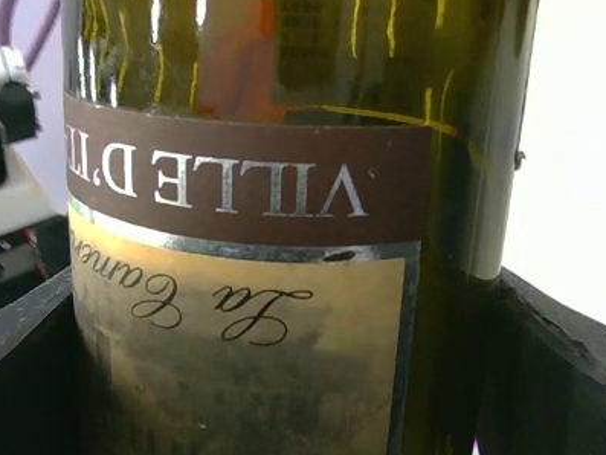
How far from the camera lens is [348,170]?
7.9 centimetres

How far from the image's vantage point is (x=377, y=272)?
0.08m

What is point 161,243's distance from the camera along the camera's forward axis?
83mm

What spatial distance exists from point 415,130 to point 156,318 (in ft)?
0.13

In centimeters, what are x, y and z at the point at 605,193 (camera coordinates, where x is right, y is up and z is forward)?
(15.4, 1.8, 33.8)

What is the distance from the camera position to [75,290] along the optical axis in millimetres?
104

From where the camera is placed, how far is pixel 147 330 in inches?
3.43

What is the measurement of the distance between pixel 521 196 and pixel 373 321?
0.32 metres

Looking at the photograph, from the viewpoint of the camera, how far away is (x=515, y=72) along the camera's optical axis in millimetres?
91

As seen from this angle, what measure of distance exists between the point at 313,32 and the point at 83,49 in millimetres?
32

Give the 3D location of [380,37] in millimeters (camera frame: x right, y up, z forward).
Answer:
(9, 23, 77)

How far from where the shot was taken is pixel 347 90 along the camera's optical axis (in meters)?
0.08

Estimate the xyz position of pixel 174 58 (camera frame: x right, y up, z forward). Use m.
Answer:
(-0.015, 0.020, 0.078)

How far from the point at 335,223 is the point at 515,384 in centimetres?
4.7

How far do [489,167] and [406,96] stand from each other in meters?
0.02

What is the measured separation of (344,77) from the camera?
3.04 inches

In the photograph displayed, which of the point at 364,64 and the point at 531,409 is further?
the point at 531,409

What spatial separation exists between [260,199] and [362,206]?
0.01 m

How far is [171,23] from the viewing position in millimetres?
77
